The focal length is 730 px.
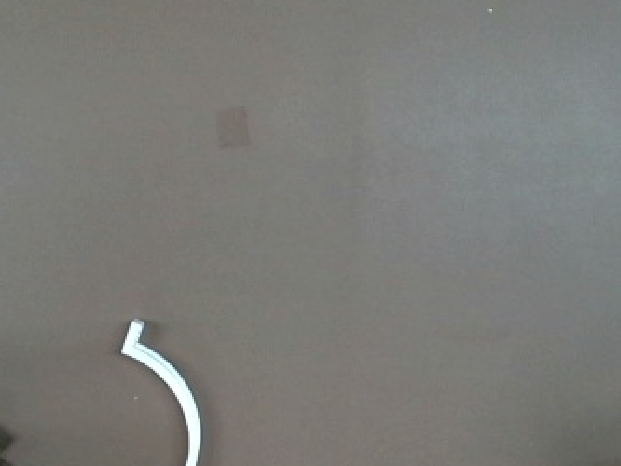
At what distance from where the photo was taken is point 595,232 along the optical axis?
58.9 centimetres

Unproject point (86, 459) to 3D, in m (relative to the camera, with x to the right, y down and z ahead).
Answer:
(-0.178, 0.181, 0.550)

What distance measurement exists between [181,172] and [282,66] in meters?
0.11

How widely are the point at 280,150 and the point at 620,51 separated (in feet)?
0.89

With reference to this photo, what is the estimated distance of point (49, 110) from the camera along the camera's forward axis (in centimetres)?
54.4

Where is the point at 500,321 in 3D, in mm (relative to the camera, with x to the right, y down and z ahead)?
(148, 71, 582)

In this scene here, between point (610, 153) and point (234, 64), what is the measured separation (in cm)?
29.9

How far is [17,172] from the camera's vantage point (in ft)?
1.78

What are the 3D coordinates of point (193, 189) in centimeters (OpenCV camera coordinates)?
(-9.1, -3.3, 55.7)

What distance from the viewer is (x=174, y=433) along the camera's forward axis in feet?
1.83

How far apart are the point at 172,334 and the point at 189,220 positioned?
0.09 m

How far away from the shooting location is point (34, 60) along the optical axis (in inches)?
21.37

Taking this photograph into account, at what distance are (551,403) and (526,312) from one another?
0.251ft

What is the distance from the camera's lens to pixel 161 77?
0.55m

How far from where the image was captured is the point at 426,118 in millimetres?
574

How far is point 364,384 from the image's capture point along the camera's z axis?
572mm

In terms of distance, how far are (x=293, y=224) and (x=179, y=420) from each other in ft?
0.59

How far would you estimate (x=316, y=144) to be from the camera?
22.27 inches
